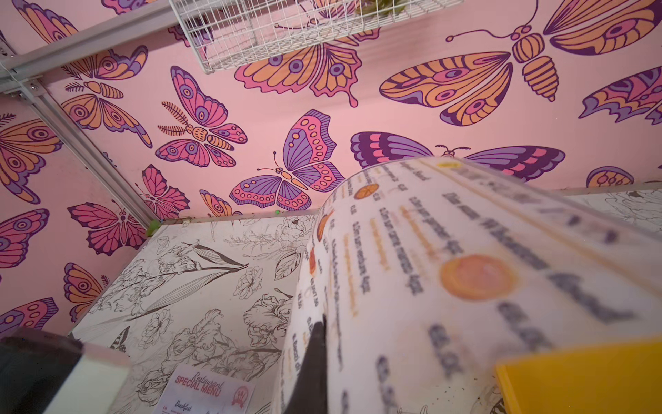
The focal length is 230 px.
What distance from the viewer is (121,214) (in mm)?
639

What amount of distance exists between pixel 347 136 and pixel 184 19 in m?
0.301

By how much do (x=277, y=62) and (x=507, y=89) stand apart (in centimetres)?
37.6

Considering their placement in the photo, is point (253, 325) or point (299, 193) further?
point (299, 193)

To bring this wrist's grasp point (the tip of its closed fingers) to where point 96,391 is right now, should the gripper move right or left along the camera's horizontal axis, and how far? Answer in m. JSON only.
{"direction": "left", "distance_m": 0.094}

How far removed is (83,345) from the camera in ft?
0.338

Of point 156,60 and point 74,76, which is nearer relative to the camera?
point 156,60

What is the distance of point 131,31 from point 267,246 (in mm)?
410

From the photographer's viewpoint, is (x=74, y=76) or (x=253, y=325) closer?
(x=253, y=325)

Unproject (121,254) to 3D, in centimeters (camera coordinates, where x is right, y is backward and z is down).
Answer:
(-55.2, -63.2, 13.2)

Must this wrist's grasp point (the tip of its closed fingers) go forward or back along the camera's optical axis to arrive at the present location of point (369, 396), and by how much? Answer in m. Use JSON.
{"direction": "back", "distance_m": 0.048}

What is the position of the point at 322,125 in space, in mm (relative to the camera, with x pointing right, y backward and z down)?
(-5, -452, -141)

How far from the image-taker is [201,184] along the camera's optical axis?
0.598 metres

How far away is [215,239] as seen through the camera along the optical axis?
0.561m

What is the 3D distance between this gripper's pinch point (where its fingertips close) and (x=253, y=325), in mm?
339

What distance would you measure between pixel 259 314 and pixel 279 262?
0.099m

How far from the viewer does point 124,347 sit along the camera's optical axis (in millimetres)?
407

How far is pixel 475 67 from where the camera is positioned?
35.7cm

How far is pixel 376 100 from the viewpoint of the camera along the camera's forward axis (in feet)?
1.347

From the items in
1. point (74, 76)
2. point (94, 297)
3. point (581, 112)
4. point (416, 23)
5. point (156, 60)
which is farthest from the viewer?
point (94, 297)

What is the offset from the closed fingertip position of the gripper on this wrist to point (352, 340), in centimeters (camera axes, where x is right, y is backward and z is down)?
(0.6, 3.8, -1.9)

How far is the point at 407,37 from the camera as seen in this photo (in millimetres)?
348

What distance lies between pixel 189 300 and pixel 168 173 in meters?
0.315

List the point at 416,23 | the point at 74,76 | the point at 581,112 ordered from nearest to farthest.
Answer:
the point at 416,23 → the point at 581,112 → the point at 74,76

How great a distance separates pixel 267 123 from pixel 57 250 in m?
0.534

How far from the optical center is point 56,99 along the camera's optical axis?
1.657ft

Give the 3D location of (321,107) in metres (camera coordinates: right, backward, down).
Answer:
(-0.007, -0.433, -0.165)
